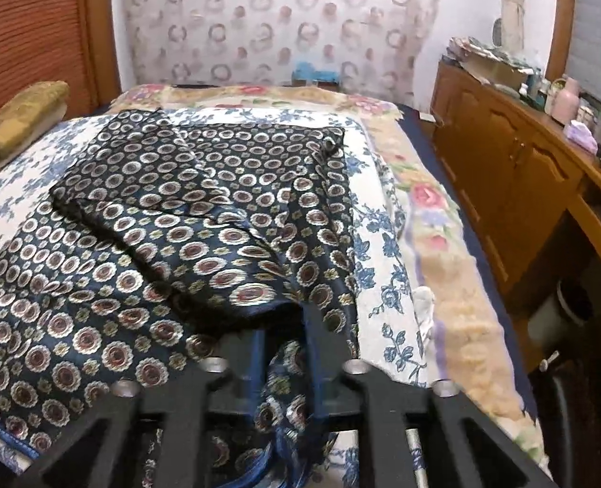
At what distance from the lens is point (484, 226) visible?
4.130 feet

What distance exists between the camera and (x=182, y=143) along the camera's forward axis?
0.795 ft

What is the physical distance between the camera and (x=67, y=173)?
20.5 centimetres

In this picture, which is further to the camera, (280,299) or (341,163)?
(341,163)

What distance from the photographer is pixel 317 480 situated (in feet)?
0.336

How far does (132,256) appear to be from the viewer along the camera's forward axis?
0.513 feet

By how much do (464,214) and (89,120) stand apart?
0.913 m

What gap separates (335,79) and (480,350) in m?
1.821

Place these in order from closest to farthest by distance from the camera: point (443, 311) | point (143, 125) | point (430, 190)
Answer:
point (143, 125) → point (443, 311) → point (430, 190)

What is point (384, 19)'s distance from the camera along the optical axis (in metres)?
1.477

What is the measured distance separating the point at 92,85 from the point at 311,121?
137.3 cm

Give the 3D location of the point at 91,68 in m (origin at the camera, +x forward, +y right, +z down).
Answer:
(0.971, -1.007, -0.854)

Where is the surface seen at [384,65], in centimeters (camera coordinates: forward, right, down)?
(170.3, 60.3, -122.5)

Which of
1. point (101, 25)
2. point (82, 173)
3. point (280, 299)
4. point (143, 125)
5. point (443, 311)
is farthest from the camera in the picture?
point (101, 25)

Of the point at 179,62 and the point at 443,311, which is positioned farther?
the point at 179,62

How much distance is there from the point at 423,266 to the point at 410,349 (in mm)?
444

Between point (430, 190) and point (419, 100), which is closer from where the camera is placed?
point (430, 190)

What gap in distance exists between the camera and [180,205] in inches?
7.26

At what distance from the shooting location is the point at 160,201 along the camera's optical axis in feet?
0.612

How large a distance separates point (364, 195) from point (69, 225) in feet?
0.827

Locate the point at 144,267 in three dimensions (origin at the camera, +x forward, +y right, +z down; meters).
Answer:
(0.151, -0.088, 0.014)

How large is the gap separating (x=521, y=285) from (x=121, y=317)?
131.8cm

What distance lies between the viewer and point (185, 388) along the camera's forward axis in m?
0.068
